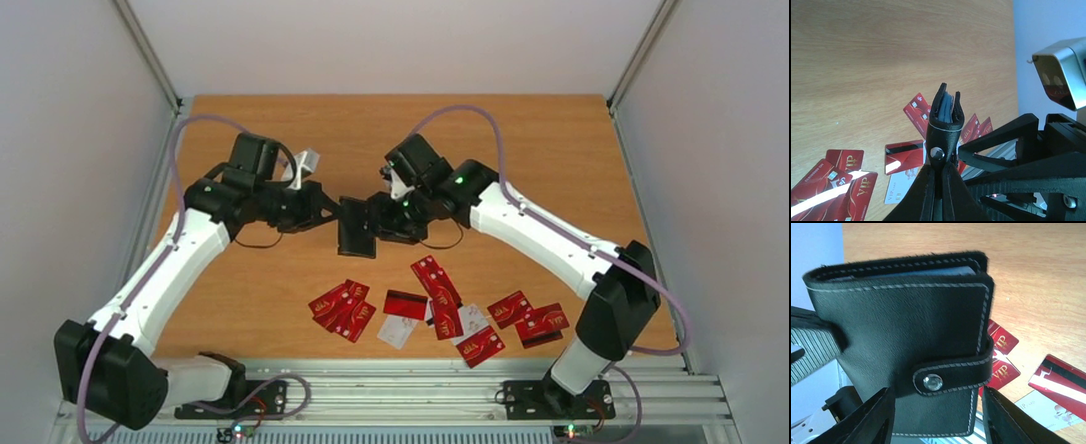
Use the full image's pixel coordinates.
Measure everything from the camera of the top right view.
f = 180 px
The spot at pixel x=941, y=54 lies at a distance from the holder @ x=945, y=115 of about 33.5 centimeters.
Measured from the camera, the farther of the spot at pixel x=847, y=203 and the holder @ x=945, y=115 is the spot at pixel x=847, y=203.
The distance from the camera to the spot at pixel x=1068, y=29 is 58.6 centimeters.
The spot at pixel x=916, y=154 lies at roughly 36.2 centimeters from the camera.
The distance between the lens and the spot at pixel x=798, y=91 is 22.7 centimeters.
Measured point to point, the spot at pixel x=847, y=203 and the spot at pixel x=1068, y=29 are 76.5 centimeters apart.
